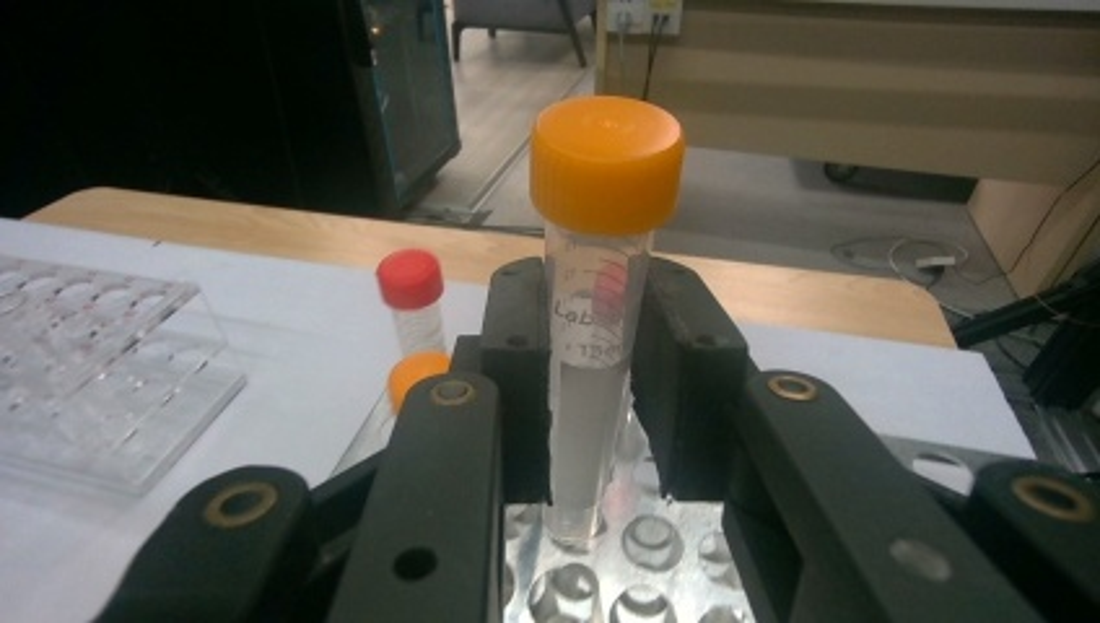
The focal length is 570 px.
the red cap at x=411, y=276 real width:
2 cm.
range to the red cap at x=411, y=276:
18 cm.
